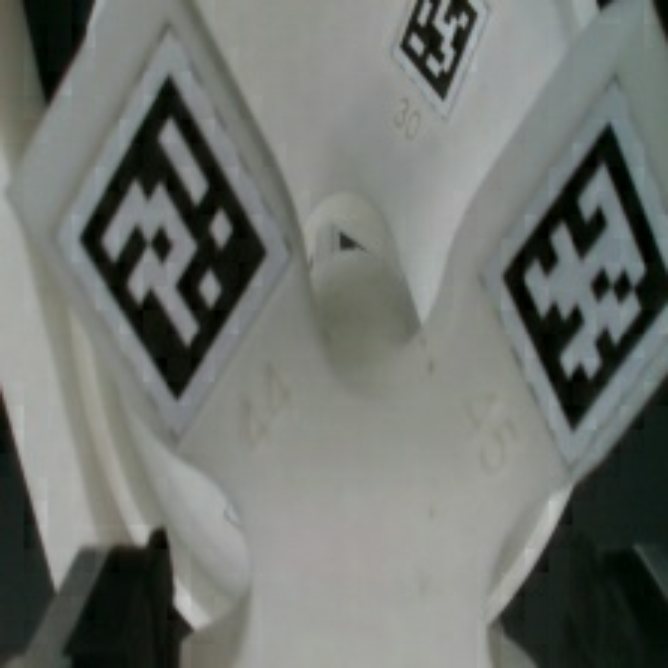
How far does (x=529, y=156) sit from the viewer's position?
2.86 inches

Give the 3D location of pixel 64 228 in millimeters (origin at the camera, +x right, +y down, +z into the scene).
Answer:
(-41, -8, 71)

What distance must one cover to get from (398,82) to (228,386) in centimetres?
12.0

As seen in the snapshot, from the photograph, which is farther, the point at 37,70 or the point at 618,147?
the point at 37,70

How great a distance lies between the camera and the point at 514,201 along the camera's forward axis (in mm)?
73

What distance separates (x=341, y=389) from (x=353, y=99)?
0.112 meters

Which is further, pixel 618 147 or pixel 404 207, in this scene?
pixel 404 207

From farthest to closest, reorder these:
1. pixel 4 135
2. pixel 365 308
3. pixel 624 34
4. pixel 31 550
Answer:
pixel 31 550
pixel 4 135
pixel 365 308
pixel 624 34

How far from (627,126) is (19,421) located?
189 mm

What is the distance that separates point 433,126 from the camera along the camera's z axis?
0.579 ft

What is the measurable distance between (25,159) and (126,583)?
0.038 meters

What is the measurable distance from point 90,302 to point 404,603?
0.058 metres

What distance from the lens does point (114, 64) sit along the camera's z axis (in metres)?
0.066

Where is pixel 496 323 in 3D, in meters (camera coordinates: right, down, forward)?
(0.025, 0.000, 0.075)

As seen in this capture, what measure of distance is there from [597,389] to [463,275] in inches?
0.96

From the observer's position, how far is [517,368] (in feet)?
0.251

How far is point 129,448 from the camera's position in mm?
192

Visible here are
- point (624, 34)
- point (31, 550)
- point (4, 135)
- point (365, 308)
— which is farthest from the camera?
point (31, 550)

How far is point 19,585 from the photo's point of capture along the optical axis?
0.213 meters

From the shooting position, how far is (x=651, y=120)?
70mm

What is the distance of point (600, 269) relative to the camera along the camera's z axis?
0.074 meters

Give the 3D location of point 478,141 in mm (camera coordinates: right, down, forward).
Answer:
(53, -40, 178)

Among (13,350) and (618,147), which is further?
(13,350)
